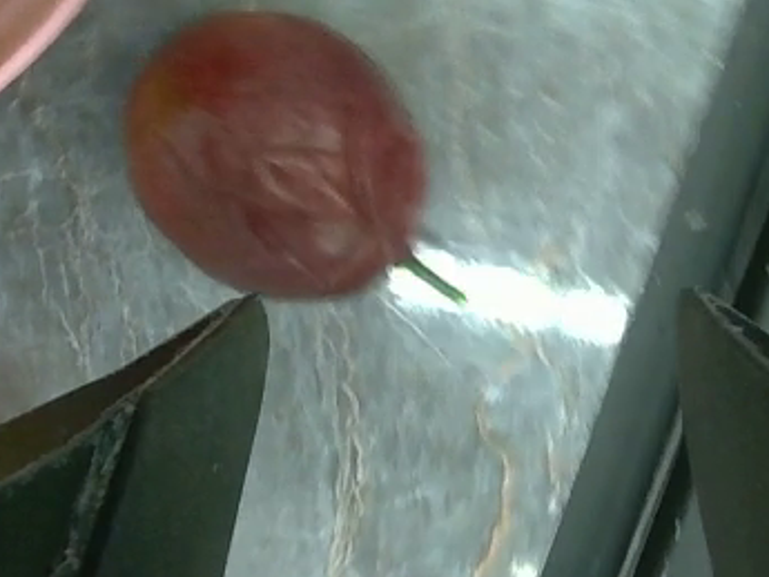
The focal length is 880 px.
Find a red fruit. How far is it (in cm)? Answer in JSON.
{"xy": [275, 148], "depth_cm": 15.8}
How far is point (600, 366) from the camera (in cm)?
24.0
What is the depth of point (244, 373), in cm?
13.5
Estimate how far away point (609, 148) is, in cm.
22.5
